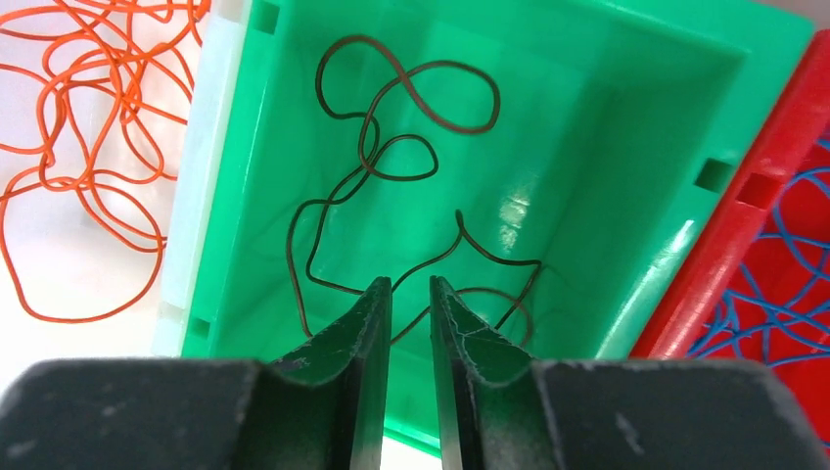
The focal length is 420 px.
Q1. what sideways move puts the gripper in line with the red box at pixel (800,117)?
A1. Right: 8.5 cm

Q2. what sideways move puts the gripper in line with the green box at pixel (641,80)?
A2. Right: 7.3 cm

Q3. Along the approach axis only, how far from the fingertips to the green box at pixel (641,80)?
A3. 3.9 cm

Q4. So how far away from us is the red box at pixel (800,117) in this picture?
A4. 9.1 cm

